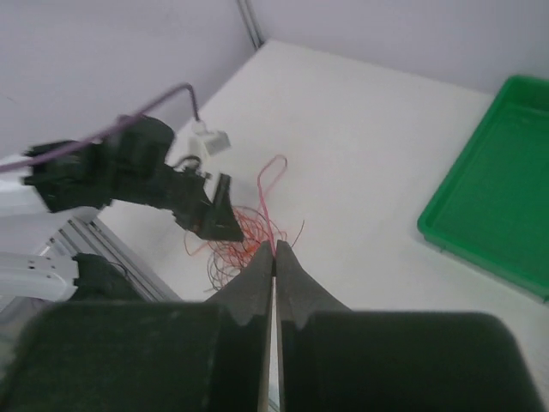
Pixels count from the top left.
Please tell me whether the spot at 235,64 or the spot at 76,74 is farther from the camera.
Measured from the camera, the farther of the spot at 235,64 and the spot at 76,74 is the spot at 235,64.

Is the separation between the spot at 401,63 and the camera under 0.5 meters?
no

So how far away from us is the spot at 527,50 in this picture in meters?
The camera is separated from the spot at 527,50 by 0.585 meters.

